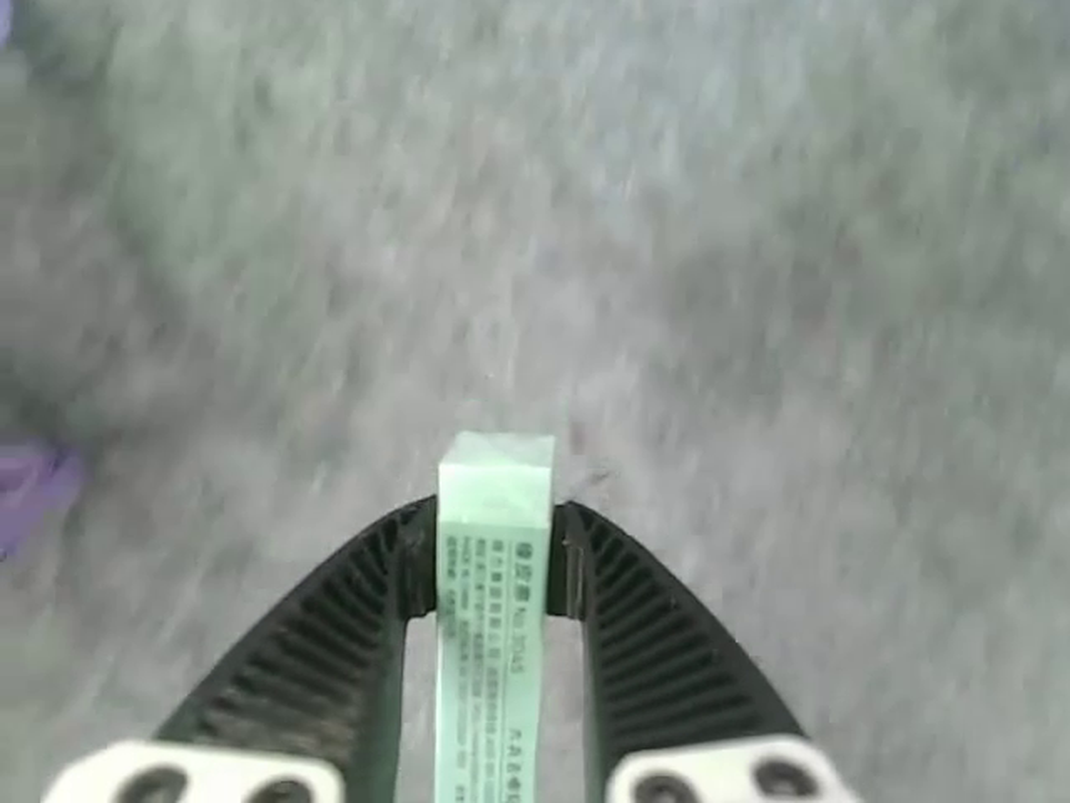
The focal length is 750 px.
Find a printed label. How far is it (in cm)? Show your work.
Position in the image: (489, 671)
Endpoints: (437, 616), (542, 619)
Apparent size = √((542 - 437)² + (619 - 616)²) = 105 px
Real size ≈ 1.8 cm
Depth = focal length · real size / apparent size = 750 · 1.8 / 105 = 12.9 cm
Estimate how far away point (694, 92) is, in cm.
18.0
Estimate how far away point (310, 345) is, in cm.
19.1
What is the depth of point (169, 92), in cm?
17.4
